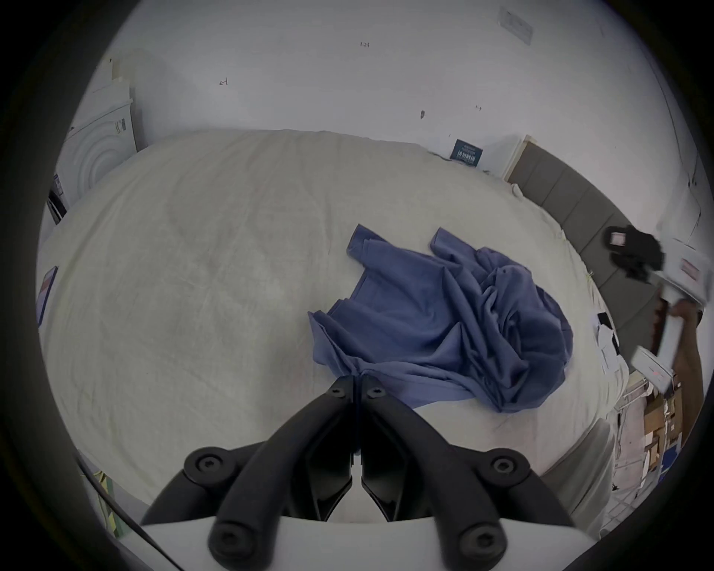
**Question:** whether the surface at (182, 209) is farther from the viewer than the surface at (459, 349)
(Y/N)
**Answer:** Y.

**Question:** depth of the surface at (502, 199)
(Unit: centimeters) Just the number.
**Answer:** 62.1

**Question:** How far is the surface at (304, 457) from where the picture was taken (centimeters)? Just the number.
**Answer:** 5.1

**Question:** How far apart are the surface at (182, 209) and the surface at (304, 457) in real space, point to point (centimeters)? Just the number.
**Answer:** 43.5

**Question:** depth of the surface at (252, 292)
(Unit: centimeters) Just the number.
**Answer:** 22.7

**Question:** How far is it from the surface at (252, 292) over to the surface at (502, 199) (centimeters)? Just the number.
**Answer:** 83.7

